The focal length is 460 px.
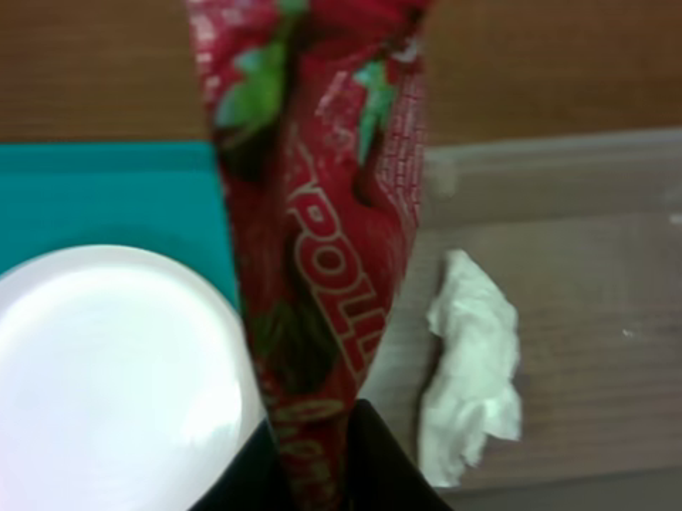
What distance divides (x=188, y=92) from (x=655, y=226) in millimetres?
329

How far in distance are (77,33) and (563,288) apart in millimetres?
374

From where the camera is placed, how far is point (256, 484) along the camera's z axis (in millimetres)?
60

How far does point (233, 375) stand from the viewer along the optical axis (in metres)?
0.262

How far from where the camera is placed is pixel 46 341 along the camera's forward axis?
0.262 m

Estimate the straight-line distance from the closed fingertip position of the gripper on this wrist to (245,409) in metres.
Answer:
0.178

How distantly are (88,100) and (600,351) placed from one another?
0.373 m

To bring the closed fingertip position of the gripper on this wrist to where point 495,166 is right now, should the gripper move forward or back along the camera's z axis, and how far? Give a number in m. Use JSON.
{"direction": "forward", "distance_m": 0.143}

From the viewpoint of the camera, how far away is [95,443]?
256mm

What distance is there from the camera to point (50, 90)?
0.303m

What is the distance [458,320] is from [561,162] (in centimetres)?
9.9

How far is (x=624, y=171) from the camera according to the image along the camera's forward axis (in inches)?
10.58

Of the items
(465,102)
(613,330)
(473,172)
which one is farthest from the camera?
(465,102)

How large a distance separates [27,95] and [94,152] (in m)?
0.073

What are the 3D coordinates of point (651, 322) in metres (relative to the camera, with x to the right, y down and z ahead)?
(0.198, 0.043, 0.301)

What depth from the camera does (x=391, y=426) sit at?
27.2cm

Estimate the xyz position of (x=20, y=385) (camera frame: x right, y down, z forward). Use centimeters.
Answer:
(-18.6, 7.5, 25.7)

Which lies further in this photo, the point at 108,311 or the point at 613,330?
the point at 613,330

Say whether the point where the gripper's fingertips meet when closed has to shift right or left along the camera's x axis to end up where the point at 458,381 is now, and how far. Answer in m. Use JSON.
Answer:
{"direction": "right", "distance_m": 0.068}

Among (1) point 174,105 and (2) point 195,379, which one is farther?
(1) point 174,105

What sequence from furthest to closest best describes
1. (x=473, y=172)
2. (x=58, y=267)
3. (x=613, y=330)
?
(x=613, y=330) → (x=58, y=267) → (x=473, y=172)

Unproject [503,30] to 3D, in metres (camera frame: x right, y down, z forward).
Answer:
(0.120, -0.166, 0.342)

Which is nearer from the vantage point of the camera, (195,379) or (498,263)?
(195,379)

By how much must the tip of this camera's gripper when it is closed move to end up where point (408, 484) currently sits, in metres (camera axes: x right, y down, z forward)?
(0.013, -0.004, -0.034)

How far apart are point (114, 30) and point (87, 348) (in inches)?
8.71

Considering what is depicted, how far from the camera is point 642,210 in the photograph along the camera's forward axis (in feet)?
1.044

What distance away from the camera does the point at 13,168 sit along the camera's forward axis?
28.5 cm
